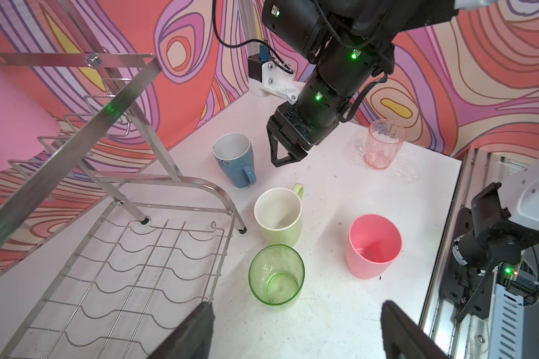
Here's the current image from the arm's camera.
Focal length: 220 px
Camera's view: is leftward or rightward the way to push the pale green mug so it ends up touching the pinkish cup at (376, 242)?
rightward

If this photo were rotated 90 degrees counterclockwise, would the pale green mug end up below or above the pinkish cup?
below

